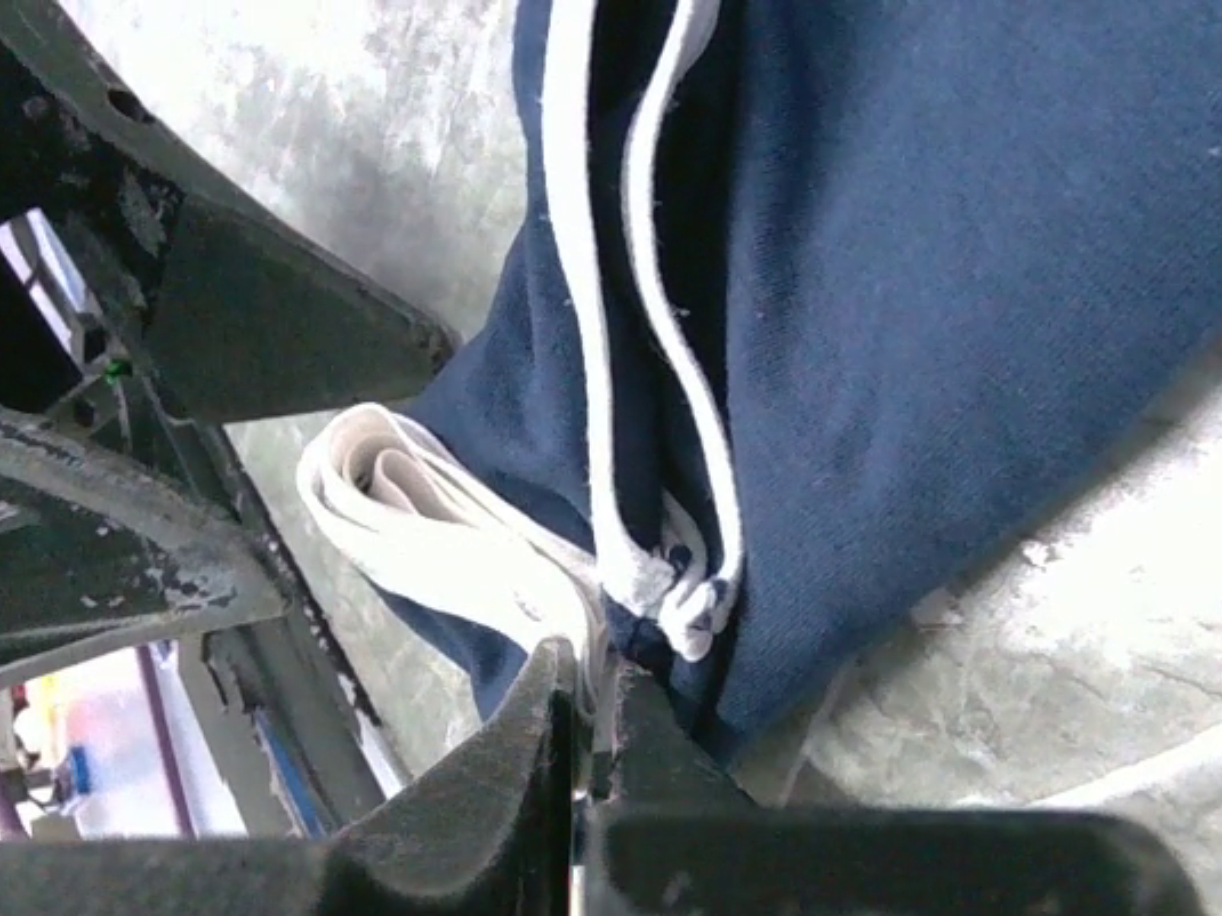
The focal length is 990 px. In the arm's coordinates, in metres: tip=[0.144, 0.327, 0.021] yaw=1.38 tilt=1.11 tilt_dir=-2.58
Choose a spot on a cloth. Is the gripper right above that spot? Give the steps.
Cloth: at (809, 364)
Where the gripper would land: (659, 657)
Offset right in the picture ~ 0.034 m
Offset up in the picture ~ 0.044 m
Picture right, in the arm's axes = (cos(yaw), sin(yaw)) = (cos(1.38), sin(1.38)) = (0.190, 0.982)
Picture up, in the arm's axes = (-sin(yaw), cos(yaw)) = (-0.982, 0.190)
Move = offset right * picture right + offset up * picture up = 0.034 * (0.190, 0.982) + 0.044 * (-0.982, 0.190) = (-0.037, 0.042) m
Goal = tip + move = (0.144, 0.327) + (-0.037, 0.042) = (0.107, 0.369) m
Distance to move = sqrt((-0.037)**2 + 0.042**2) = 0.056 m
Lined up (within 0.02 m)? 0.056 >= 0.02, so no
